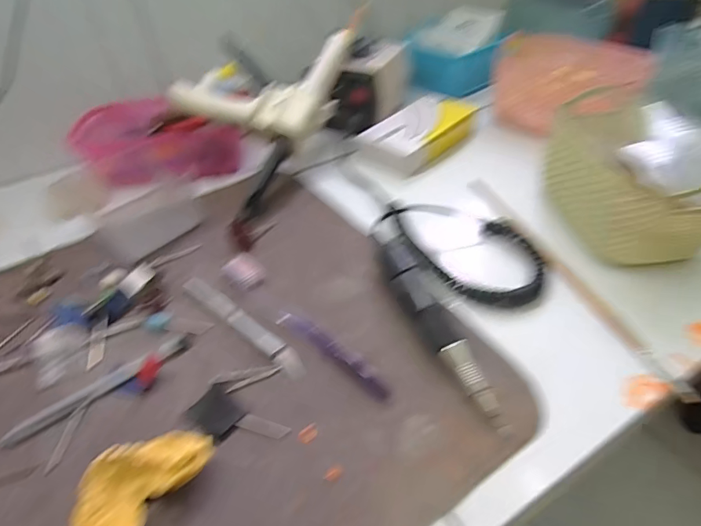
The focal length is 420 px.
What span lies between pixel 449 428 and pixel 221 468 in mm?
144

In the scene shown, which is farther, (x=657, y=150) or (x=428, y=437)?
(x=657, y=150)

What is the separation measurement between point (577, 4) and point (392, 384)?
714mm

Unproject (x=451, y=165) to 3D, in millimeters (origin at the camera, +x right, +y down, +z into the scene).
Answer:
(118, -114, 497)

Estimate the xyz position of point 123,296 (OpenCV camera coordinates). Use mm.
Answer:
(-189, 28, 352)

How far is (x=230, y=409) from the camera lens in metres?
0.29

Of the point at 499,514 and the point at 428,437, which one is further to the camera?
the point at 428,437

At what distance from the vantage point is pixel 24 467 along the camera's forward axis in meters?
0.26

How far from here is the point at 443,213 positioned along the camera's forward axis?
16.23 inches

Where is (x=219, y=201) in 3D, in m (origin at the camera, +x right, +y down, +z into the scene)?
(-0.140, -0.065, 0.452)

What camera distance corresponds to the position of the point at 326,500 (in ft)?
0.81

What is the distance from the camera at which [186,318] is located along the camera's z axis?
0.34 m

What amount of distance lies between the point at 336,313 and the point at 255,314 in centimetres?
6.5

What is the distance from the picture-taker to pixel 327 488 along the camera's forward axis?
0.25 metres

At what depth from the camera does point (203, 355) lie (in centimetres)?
31.9

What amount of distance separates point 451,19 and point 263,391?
2.097 feet

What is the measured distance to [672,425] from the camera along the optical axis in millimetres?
1016

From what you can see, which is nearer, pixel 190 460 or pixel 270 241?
pixel 190 460

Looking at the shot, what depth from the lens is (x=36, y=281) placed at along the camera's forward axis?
0.38m

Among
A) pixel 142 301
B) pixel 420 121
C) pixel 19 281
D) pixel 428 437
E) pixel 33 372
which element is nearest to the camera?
pixel 428 437

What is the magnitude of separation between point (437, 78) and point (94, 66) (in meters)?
0.44

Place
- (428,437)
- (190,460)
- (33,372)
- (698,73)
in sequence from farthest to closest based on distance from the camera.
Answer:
1. (698,73)
2. (33,372)
3. (428,437)
4. (190,460)

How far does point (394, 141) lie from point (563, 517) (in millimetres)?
896
